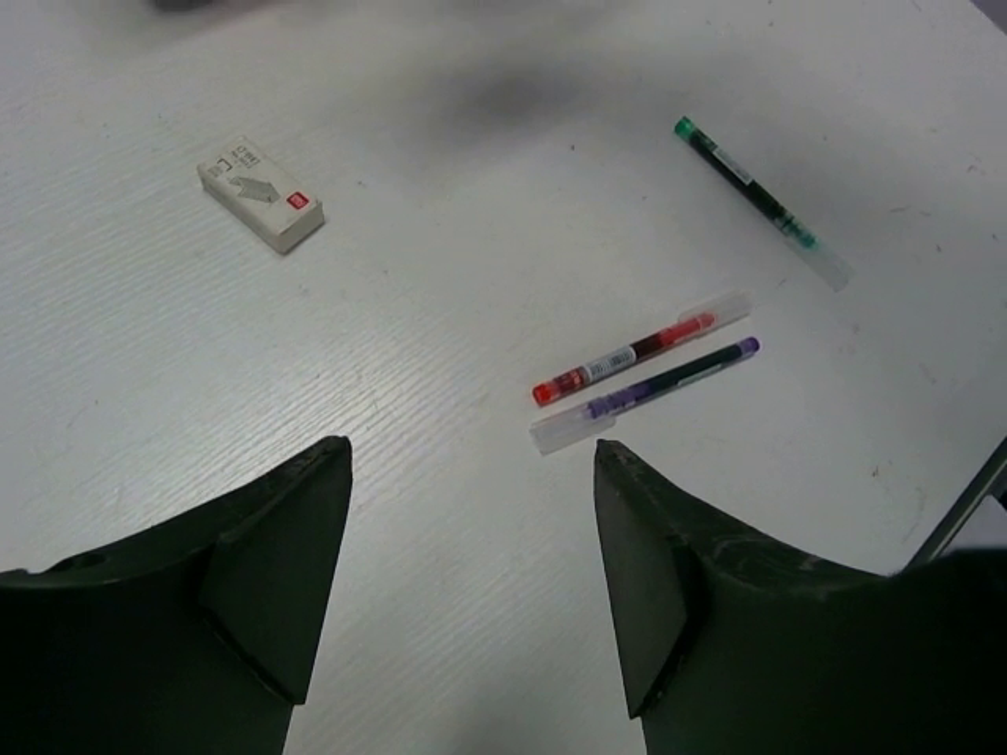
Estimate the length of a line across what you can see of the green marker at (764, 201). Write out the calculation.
True span ~ 14.2 cm
Opposite edges: (682, 120), (845, 282)
Apparent span = sqrt((845 - 682)**2 + (282 - 120)**2) = 230 px
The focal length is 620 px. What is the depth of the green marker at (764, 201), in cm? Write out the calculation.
Distance = focal length * true span / apparent span = 620 * 14.2 / 230 = 38.3 cm
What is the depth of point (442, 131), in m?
0.351
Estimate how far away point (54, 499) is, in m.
0.254
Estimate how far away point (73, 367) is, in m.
0.271
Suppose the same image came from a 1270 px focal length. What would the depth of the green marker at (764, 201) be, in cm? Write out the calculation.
Distance = focal length * true span / apparent span = 1270 * 14.2 / 230 = 78.4 cm
